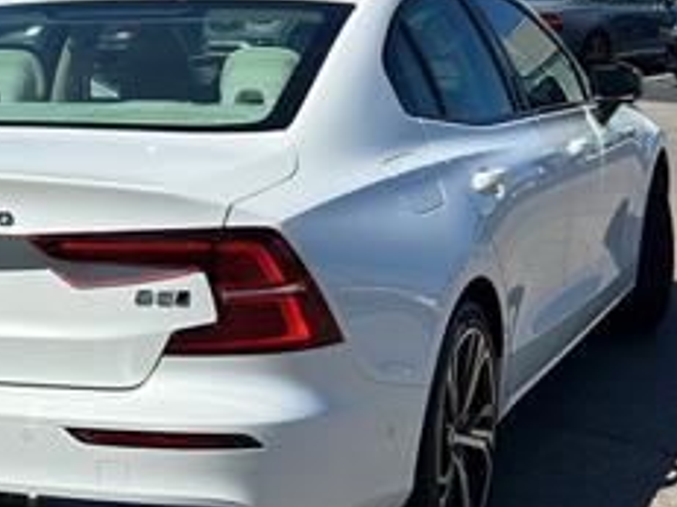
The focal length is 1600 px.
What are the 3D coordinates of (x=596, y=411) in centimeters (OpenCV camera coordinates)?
(93, 58, 597)

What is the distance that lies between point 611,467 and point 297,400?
2.15 meters

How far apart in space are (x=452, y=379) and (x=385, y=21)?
3.31 feet

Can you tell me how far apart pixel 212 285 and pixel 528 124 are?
82.9 inches

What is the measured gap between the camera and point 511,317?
4.65 m

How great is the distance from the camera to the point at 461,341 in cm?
418

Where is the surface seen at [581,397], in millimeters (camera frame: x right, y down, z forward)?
(906, 542, 6180)

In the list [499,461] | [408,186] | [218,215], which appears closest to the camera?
[218,215]

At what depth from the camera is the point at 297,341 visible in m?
3.38

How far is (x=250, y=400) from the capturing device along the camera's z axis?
3.32 meters

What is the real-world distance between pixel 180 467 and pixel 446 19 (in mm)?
2179

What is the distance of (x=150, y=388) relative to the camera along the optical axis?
332 cm

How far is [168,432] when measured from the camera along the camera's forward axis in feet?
10.7

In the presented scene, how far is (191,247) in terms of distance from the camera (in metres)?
3.30

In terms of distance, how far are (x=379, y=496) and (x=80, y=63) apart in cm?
151

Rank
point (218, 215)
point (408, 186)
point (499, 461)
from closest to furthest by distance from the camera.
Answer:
point (218, 215) → point (408, 186) → point (499, 461)

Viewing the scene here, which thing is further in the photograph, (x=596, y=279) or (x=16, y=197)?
(x=596, y=279)

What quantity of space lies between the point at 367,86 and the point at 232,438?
3.98 ft

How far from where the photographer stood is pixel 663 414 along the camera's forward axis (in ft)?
19.6

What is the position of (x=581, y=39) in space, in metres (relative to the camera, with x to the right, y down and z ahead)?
(3.51, -3.11, 24.12)

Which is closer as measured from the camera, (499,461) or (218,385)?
(218,385)

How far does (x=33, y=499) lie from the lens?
3328 mm
